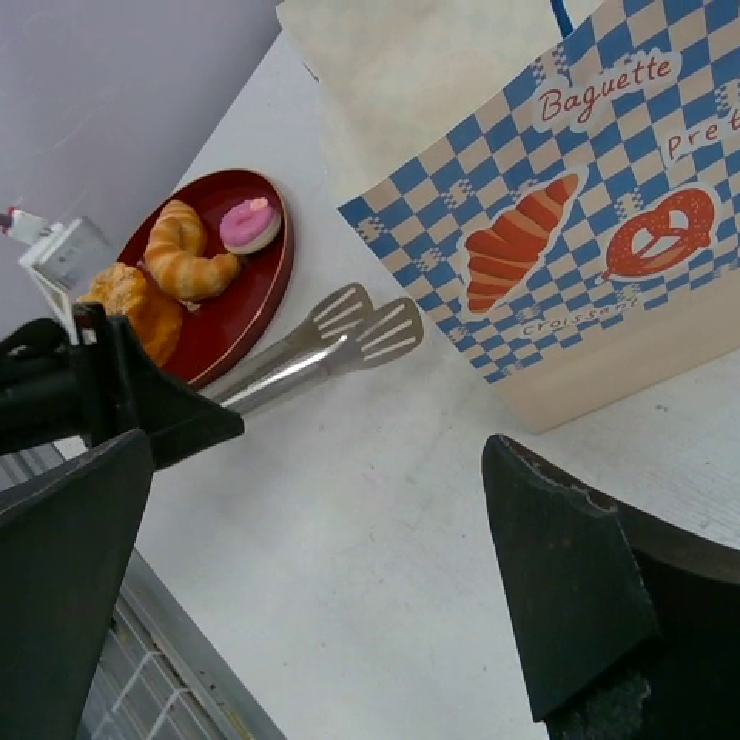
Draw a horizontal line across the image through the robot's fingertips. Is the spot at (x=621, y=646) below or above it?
below

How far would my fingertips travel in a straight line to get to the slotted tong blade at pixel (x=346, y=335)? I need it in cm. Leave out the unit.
30.8

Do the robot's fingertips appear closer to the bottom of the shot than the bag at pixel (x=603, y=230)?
yes

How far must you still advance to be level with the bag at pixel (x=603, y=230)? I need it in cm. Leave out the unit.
14.0

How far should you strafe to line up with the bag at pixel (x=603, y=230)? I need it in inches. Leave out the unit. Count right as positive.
+4.8

